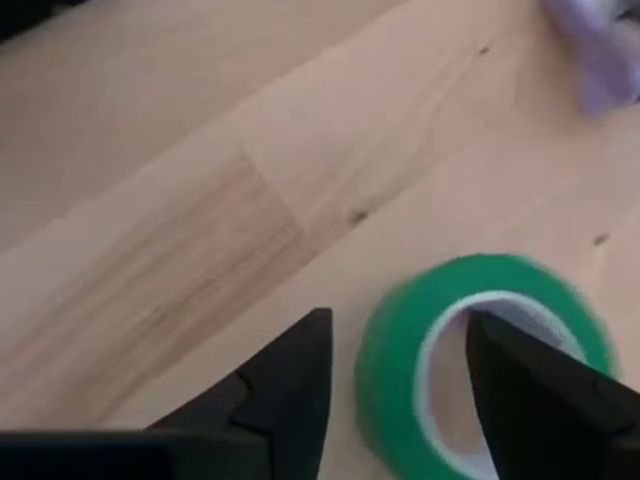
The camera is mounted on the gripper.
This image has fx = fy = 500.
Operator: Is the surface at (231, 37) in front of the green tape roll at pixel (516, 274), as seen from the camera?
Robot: no
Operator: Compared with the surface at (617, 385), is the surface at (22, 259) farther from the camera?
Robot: yes
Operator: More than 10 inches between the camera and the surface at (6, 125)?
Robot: no
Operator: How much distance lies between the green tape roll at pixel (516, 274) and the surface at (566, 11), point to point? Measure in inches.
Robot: 3.7 inches
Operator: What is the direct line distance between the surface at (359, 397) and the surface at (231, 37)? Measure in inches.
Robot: 4.2 inches
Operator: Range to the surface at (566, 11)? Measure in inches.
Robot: 6.1 inches
